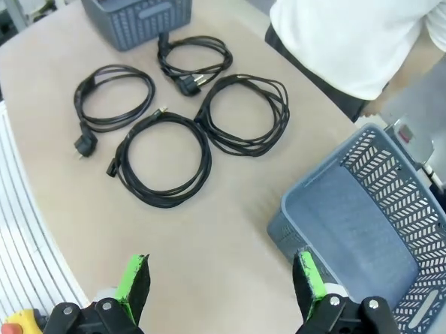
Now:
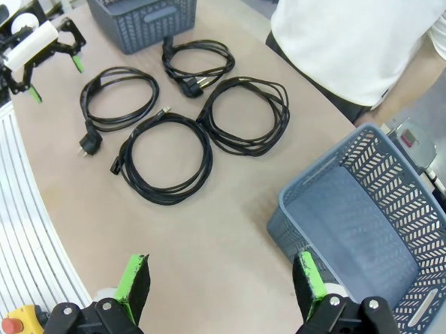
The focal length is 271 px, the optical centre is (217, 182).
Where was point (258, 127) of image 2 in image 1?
[257, 127]
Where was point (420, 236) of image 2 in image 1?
[421, 236]
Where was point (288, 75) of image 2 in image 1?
[287, 72]
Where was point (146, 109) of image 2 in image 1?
[142, 109]
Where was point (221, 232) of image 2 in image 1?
[221, 235]
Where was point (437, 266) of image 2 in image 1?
[437, 266]
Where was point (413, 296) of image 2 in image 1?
[413, 297]
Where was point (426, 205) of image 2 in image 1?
[427, 206]
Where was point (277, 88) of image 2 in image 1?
[276, 86]
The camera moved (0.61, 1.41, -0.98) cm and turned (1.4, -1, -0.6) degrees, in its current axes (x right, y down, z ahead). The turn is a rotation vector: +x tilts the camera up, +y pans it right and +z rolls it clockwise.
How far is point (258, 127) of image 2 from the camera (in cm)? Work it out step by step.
Same point in image 1: (257, 127)
Lens distortion: small
Corrected for the turn = (257, 127) rotated by (-1.4, 1, 0.6) degrees = (262, 134)
Parallax in y = 134 - 127 = 7 px, too small to triangulate
Depth by eye ≈ 50.9 cm
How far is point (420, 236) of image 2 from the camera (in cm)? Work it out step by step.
Same point in image 1: (421, 236)
Lens distortion: too large to triangulate
Depth by eye ≈ 37.9 cm
